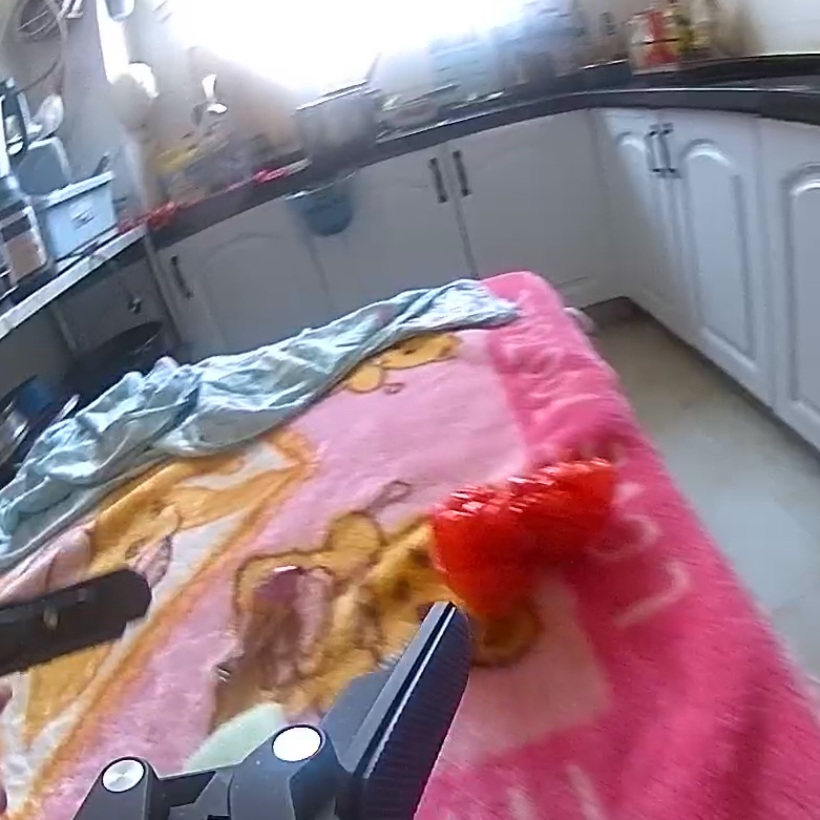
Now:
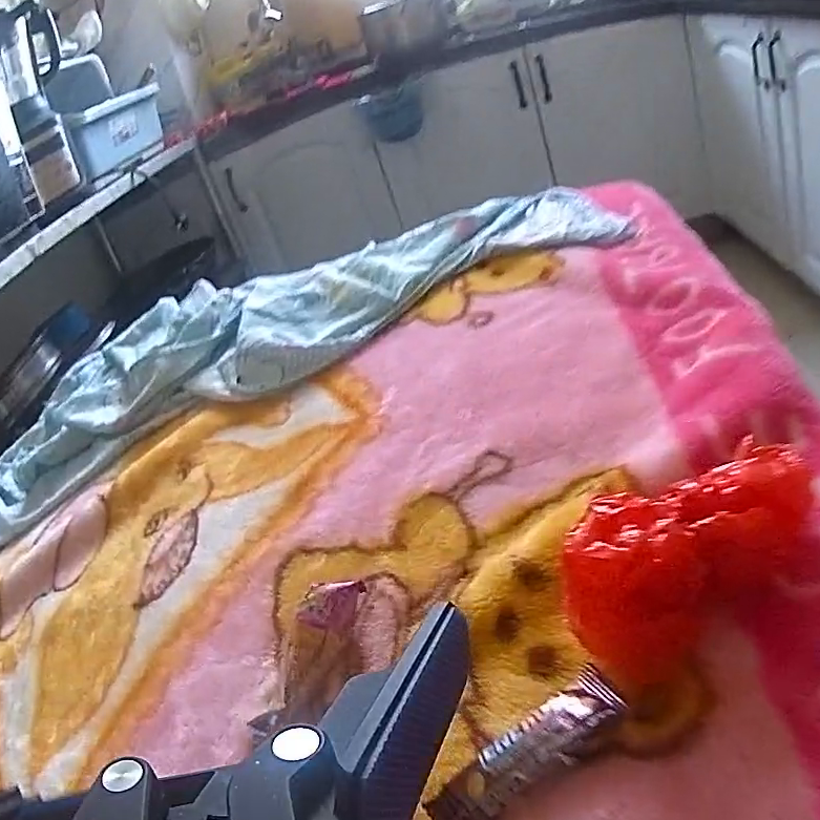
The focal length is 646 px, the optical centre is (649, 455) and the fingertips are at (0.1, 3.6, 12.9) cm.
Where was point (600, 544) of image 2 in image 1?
[453, 518]
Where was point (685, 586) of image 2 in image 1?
[516, 548]
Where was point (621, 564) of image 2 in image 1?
[467, 530]
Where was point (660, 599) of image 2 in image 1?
[497, 556]
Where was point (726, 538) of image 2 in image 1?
[544, 513]
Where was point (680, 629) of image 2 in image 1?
[515, 580]
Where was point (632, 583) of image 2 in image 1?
[476, 543]
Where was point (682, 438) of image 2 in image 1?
[532, 460]
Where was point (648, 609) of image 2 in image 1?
[489, 563]
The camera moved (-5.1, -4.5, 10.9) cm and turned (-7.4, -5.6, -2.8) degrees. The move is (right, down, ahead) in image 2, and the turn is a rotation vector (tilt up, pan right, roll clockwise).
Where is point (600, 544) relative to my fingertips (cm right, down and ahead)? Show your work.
Match in image 1: (453, 518)
Lens distortion: small
Corrected for the turn = (453, 518) rotated by (7.4, 5.6, 2.8) degrees = (520, 426)
Parallax in y = 426 - 544 = -118 px
Pixels from centre = 426 - 455 = -29 px
Depth = (focal length × move down - pixels from centre × move ahead) / parallax = (646 × (-4.5) - (-29) × 10.9) / (-118) = (-2907 - (-316.1)) / (-118) = -2590.9 / (-118) = 22.0 cm
Right of the camera = (x - centre x) × depth / focal length = (600 - 649) × 22.0 / 646 = -1.7 cm
Down from the camera = (y - centre y) × depth / focal length = (544 - 455) × 22.0 / 646 = 3.0 cm
From the fingertips = (right, down, depth) - fingertips = (-1.7, 3.0, 22.0) - (0.1, 3.6, 12.9) = (-1.8, -0.6, 9.1) cm
Between the fingers? no
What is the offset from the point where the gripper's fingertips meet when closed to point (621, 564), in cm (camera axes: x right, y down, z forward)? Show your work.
Match in image 1: (467, 530)
Lens distortion: small
Corrected for the turn = (467, 530) rotated by (7.4, 5.6, 2.8) degrees = (533, 438)
Parallax in y = 438 - 564 = -126 px
Pixels from centre = 438 - 455 = -17 px
Depth = (focal length × move down - pixels from centre × move ahead) / parallax = (646 × (-4.5) - (-17) × 10.9) / (-126) = (-2907 - (-185.3)) / (-126) = -2721.7 / (-126) = 21.6 cm
Right of the camera = (x - centre x) × depth / focal length = (621 - 649) × 21.6 / 646 = -0.9 cm
Down from the camera = (y - centre y) × depth / focal length = (564 - 455) × 21.6 / 646 = 3.6 cm
From the fingertips = (right, down, depth) - fingertips = (-0.9, 3.6, 21.6) - (0.1, 3.6, 12.9) = (-1.0, 0.0, 8.7) cm
Between the fingers? no
